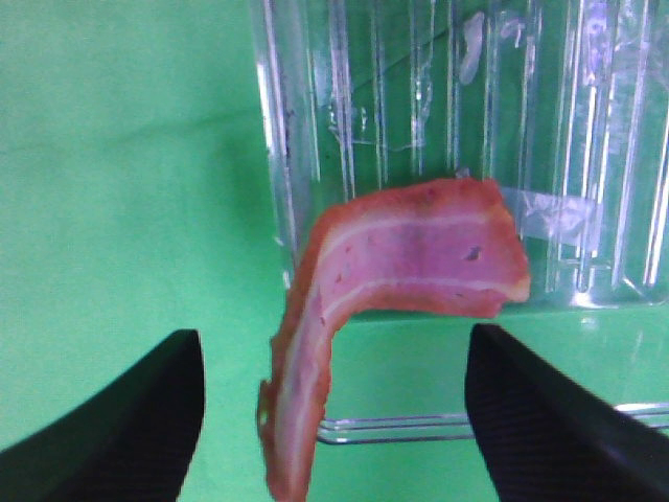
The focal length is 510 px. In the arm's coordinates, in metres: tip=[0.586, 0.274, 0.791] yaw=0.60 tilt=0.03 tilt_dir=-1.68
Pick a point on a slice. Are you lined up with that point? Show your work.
Slice: at (433, 246)
Spot straight below the gripper: (332, 296)
Offset right in the image ≈ 0.032 m
Offset up in the image ≈ 0.007 m
Image right, in the arm's axes = (cos(yaw), sin(yaw)) = (cos(0.60), sin(0.60)) = (0.825, 0.565)
Image up, in the arm's axes = (-sin(yaw), cos(yaw)) = (-0.565, 0.825)
Move = offset right * image right + offset up * image up = 0.032 * (0.825, 0.565) + 0.007 * (-0.565, 0.825) = (0.022, 0.024) m
Target = tip + move = (0.586, 0.274) + (0.022, 0.024) = (0.608, 0.298) m
Distance to move = sqrt(0.022^2 + 0.024^2) = 0.033 m
Lined up (within 0.02 m)? 0.033 >= 0.02, so no
